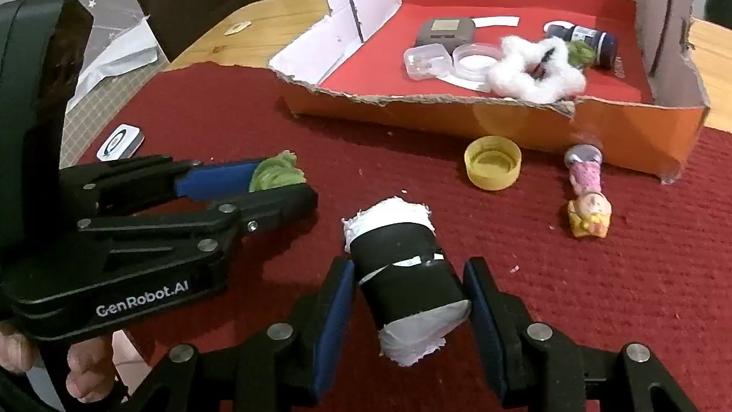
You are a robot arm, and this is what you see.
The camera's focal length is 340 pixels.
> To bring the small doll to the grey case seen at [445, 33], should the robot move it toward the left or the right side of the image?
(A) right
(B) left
B
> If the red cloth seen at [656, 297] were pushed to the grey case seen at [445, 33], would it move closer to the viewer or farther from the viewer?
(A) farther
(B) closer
A
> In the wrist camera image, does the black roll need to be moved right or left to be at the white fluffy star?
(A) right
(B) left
A
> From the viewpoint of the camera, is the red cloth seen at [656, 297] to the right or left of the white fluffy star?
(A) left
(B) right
B
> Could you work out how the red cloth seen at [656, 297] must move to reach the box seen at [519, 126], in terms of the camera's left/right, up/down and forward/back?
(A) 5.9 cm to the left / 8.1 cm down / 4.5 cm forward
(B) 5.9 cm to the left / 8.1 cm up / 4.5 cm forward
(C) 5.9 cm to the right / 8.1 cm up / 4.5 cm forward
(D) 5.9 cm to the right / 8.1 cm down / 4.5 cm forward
B
